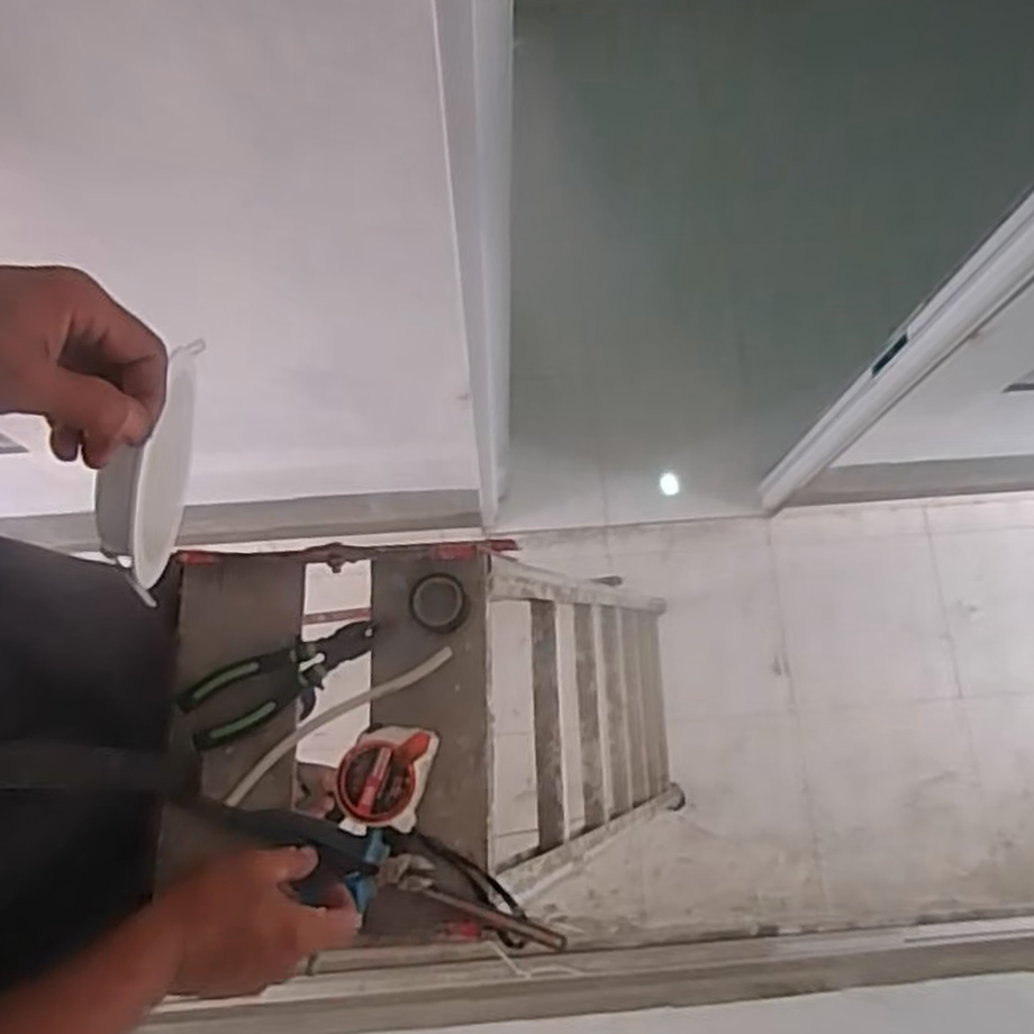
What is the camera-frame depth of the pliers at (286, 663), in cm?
68.9
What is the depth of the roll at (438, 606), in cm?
70.9
